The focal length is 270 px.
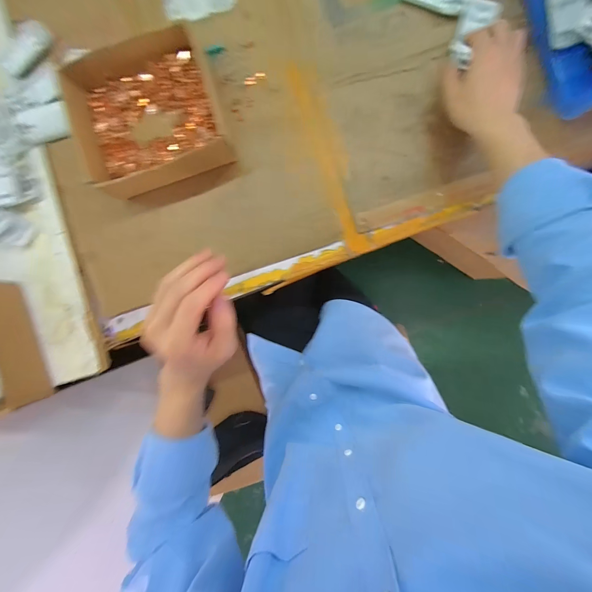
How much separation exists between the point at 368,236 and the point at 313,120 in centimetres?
19.7

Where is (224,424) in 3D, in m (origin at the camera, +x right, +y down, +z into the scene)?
(-0.219, 0.398, 0.822)

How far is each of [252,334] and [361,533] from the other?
35.1 cm

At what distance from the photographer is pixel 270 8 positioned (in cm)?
41.1

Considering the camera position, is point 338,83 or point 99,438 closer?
point 338,83

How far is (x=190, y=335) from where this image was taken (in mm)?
230

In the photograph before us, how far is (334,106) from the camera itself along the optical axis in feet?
1.32

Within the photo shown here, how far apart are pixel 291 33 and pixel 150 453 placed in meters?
0.61

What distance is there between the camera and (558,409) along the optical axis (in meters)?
0.24

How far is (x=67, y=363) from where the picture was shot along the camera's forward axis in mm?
444

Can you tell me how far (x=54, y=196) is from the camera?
45.3 cm

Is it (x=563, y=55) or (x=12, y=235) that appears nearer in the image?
(x=563, y=55)

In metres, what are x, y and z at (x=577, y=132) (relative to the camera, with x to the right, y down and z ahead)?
(0.406, -0.235, 0.384)

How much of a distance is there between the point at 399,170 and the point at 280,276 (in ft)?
0.81

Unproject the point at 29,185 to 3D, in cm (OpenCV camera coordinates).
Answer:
(-43.6, -18.0, 43.6)

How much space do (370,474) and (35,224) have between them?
0.63 metres

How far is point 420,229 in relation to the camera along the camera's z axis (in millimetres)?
415

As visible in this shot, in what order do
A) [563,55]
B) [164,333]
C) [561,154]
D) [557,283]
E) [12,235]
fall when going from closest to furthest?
[164,333] < [557,283] < [563,55] < [561,154] < [12,235]

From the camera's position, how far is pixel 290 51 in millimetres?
411

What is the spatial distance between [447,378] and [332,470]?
897 mm

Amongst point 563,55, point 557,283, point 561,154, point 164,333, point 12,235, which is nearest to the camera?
point 164,333

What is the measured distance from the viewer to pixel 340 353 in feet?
1.50

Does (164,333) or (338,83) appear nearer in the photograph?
(164,333)
